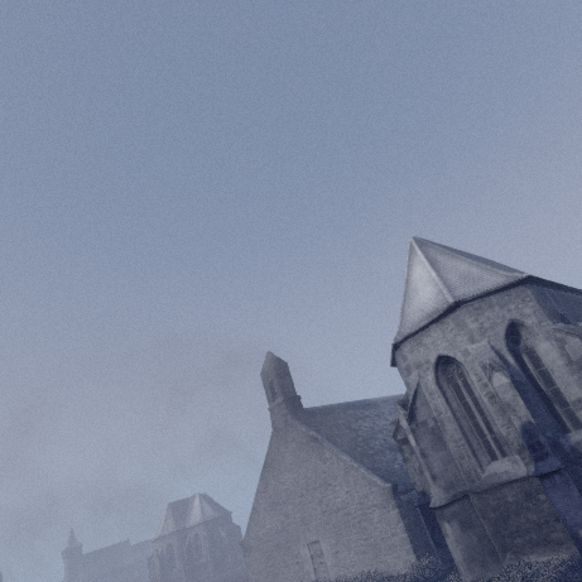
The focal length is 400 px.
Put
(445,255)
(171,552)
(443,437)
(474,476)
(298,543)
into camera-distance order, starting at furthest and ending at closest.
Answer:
(171,552) → (298,543) → (445,255) → (443,437) → (474,476)

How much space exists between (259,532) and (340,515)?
24.7ft

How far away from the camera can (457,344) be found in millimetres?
13390

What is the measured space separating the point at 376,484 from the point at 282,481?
25.3ft

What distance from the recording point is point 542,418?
1164 cm

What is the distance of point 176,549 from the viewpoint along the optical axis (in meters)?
65.7

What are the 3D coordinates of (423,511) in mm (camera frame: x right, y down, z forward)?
(4996, 8251, 15176)

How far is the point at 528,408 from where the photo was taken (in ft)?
38.7

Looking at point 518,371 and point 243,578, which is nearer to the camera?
point 518,371

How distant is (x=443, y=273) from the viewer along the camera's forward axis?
15331mm

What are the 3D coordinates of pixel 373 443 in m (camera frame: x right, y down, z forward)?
(4.81, 8.83, 23.45)

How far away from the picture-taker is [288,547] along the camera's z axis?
23.8 metres

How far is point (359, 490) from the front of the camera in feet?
65.2

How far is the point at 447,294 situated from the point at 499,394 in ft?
13.2

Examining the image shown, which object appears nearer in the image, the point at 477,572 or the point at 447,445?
the point at 477,572

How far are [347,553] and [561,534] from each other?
12304mm

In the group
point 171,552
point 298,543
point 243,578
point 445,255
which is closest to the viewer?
point 445,255

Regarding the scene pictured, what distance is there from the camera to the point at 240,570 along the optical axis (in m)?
57.5

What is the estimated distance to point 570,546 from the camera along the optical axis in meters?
10.6

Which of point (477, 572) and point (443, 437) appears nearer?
point (477, 572)

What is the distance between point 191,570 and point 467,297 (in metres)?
69.0

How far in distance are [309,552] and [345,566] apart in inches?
111

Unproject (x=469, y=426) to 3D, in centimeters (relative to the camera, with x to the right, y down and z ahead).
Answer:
(590, 446, 1320)
